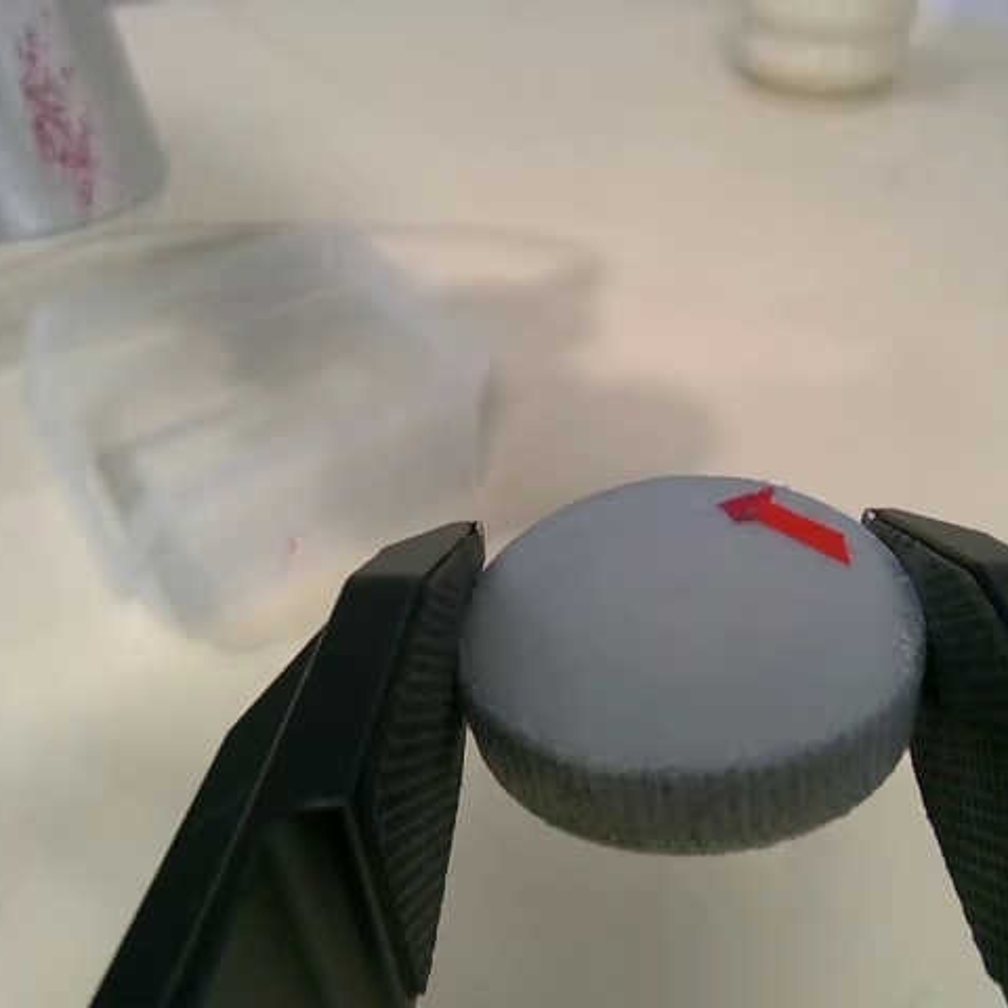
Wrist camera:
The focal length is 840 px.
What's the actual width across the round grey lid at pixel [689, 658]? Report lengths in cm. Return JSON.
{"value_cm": 4.4}
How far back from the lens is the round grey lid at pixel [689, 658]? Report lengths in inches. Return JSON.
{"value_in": 3.1}
